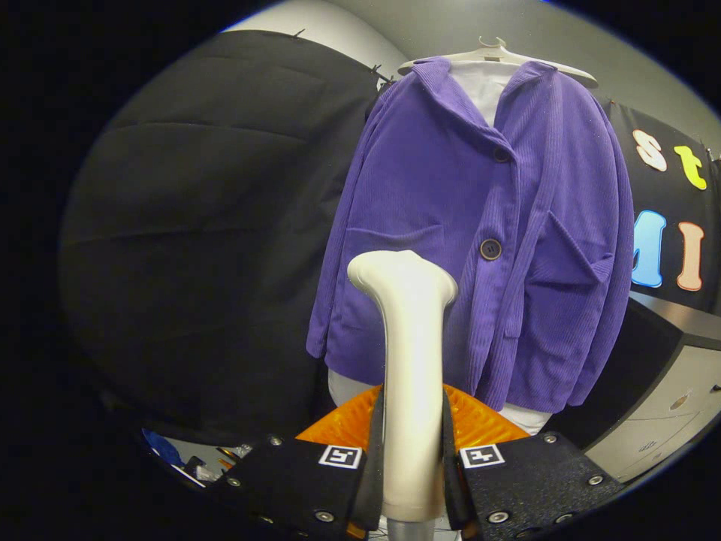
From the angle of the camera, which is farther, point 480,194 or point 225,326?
point 225,326

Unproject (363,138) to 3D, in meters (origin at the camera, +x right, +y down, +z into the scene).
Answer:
(-0.006, -0.225, 0.320)

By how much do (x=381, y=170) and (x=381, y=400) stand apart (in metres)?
0.283

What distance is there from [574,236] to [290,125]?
87.8 cm

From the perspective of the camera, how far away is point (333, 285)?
34.0 centimetres

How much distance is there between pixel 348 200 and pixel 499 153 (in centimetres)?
20.4

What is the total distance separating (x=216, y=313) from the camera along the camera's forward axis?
0.700 m

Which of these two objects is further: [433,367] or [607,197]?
[607,197]

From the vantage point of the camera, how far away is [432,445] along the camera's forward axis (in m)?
0.080

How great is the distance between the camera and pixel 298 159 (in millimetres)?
756

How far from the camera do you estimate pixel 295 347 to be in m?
0.928

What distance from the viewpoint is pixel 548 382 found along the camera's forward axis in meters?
0.173

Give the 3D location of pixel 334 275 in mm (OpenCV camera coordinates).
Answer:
(-36, 7, 339)

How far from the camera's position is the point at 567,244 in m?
0.157

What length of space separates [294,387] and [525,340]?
3.384 ft

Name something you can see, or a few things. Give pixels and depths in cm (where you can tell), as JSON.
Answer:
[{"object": "purple jacket", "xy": [480, 240], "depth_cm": 20.7}, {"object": "hanger", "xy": [499, 56]}]

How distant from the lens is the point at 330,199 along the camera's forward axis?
0.886m

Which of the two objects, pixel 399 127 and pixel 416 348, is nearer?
pixel 416 348
